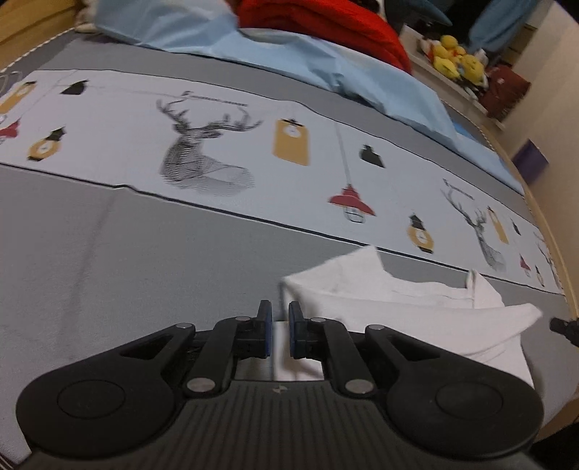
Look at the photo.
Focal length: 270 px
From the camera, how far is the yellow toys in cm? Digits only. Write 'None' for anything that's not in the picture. 99.0
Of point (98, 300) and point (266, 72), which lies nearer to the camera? point (98, 300)
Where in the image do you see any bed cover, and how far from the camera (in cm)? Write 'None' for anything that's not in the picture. (109, 253), 23.4 centimetres
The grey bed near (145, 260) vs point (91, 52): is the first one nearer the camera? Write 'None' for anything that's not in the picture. yes
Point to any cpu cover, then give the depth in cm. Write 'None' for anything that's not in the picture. None
